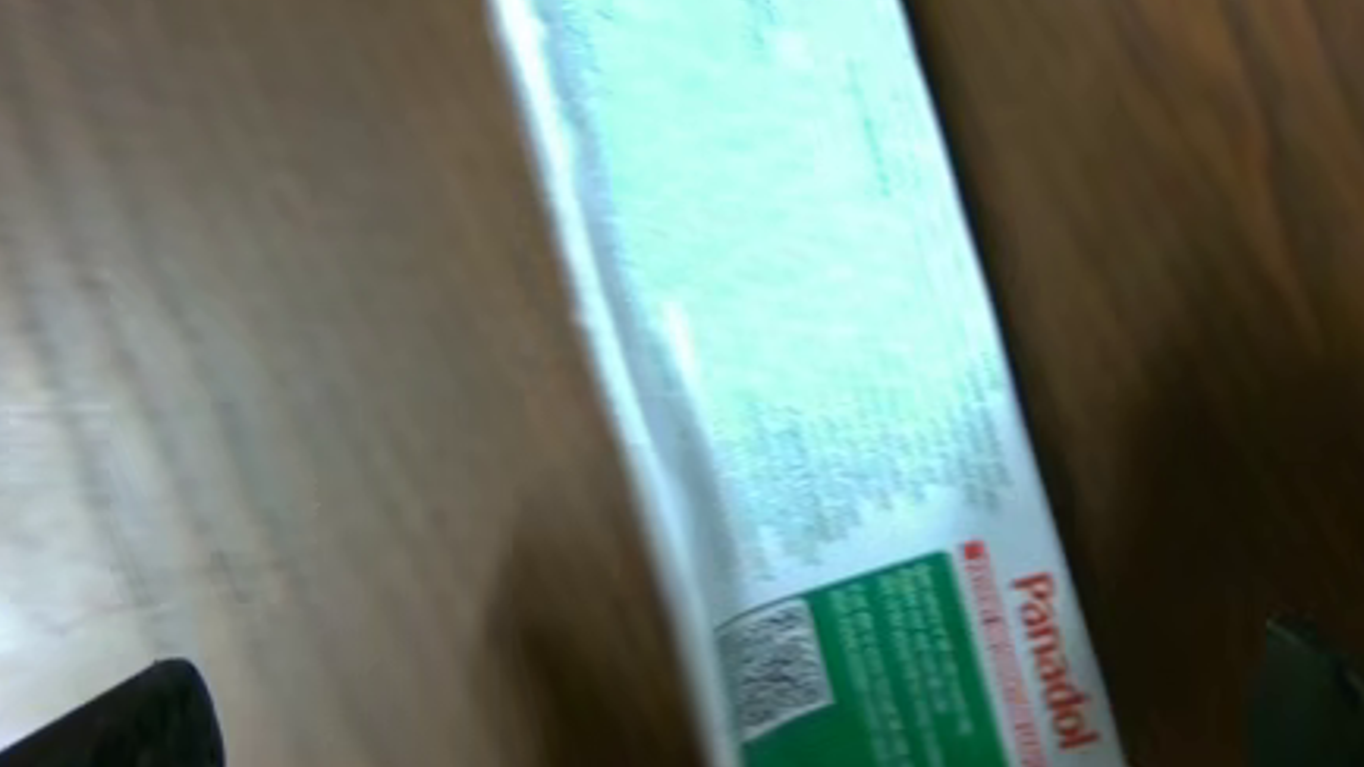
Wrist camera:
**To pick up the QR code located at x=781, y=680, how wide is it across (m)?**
0.011

